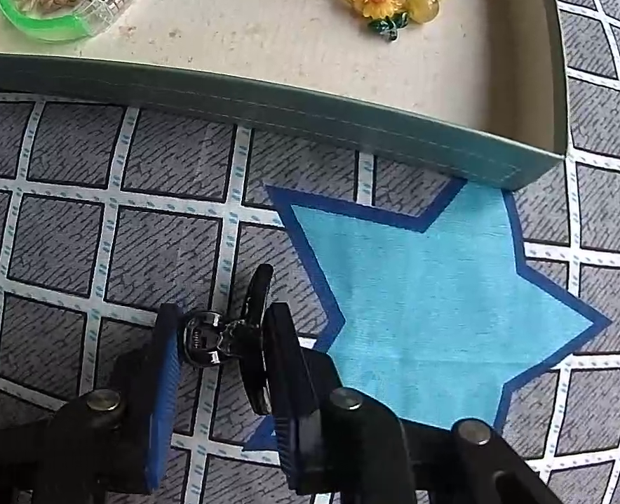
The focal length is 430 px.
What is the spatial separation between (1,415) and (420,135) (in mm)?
176

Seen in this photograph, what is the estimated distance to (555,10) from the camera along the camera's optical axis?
11.8cm

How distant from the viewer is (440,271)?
0.459ft

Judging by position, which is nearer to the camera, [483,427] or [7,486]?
[7,486]

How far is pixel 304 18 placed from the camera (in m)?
0.146

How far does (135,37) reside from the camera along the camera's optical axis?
0.144m

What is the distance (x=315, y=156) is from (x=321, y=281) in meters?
0.042

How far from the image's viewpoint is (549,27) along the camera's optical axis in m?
0.122

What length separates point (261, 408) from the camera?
0.416 ft

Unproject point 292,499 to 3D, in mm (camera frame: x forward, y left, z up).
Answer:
(128, 2, -83)

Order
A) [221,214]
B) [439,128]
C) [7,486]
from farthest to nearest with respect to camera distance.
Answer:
[221,214] → [439,128] → [7,486]

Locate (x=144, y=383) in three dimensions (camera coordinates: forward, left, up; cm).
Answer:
(8.4, 3.4, -2.9)

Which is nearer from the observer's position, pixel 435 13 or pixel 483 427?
pixel 483 427

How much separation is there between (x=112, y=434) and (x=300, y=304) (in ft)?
0.251

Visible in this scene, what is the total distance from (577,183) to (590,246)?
0.025 m

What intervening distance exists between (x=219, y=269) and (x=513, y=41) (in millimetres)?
145

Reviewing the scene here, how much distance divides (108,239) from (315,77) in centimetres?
9.2

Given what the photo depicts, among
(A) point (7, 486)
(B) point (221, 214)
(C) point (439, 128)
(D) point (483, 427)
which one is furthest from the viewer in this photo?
(B) point (221, 214)

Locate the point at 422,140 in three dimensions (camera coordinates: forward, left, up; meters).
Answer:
(0.122, -0.034, 0.032)

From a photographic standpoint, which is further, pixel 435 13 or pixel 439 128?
pixel 435 13

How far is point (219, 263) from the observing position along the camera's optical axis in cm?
13.7

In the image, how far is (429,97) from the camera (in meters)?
0.145

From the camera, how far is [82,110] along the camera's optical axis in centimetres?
14.1
